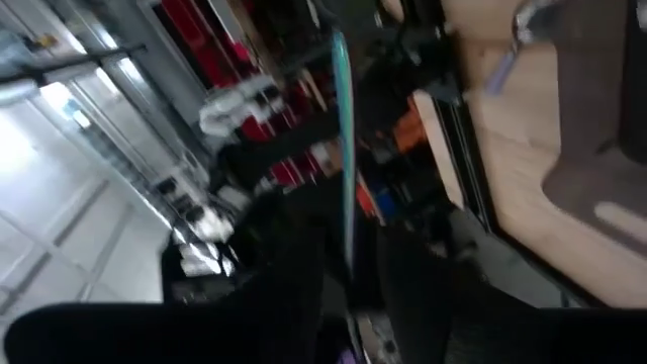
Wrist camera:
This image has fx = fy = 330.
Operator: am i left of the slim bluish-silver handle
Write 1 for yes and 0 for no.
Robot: 1
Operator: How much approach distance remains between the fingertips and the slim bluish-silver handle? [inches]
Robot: 13.6
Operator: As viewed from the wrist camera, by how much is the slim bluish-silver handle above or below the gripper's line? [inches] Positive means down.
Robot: -1.5
